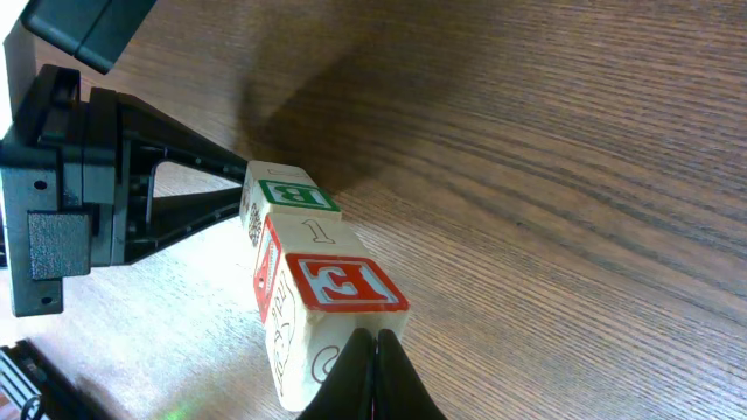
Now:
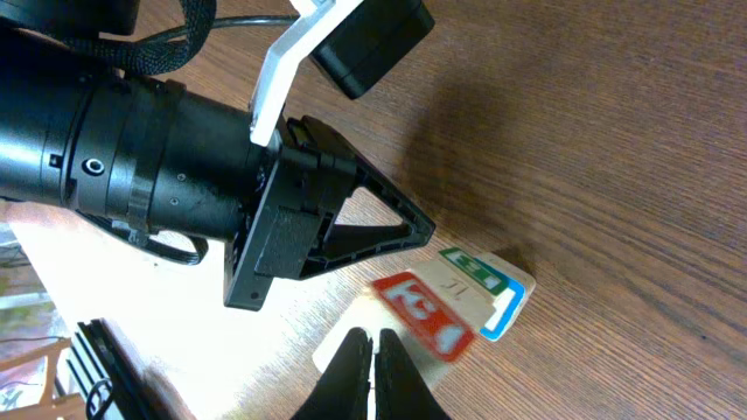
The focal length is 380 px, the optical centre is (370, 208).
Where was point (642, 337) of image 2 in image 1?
[469, 237]
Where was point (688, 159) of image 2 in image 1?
[477, 40]
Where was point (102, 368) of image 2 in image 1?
[31, 385]
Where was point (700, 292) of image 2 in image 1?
[509, 178]
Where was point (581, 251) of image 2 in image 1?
[404, 162]
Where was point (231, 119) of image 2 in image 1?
moved
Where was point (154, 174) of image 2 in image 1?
moved
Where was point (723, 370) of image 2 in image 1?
[537, 252]
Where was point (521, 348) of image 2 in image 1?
hidden
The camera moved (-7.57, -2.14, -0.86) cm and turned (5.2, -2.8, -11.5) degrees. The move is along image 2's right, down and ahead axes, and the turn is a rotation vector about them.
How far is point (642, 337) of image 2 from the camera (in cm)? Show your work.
In image 1: (469, 237)
Lens distortion: small
Corrected for the turn = (469, 237) rotated by (-5.2, 2.8, 11.5) degrees = (479, 294)
Shift in x = 479 - 642 = -163 px
Pixels from centre = 479 - 370 = 109 px
Depth = (focal length · move right - pixels from centre · move ahead) / shift = (380 · (-7.57) - 109 · (-0.86)) / (-163) = (-2876.6 - (-93.74)) / (-163) = -2782.86 / (-163) = 17.1 cm
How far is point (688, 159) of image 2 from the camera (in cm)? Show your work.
In image 1: (477, 40)
Lens distortion: small
Corrected for the turn = (477, 40) rotated by (-5.2, 2.8, 11.5) degrees = (521, 103)
Shift in x = 521 - 688 = -167 px
Pixels from centre = 521 - 370 = 151 px
Depth = (focal length · move right - pixels from centre · move ahead) / shift = (380 · (-7.57) - 151 · (-0.86)) / (-167) = (-2876.6 - (-129.86)) / (-167) = -2746.74 / (-167) = 16.4 cm
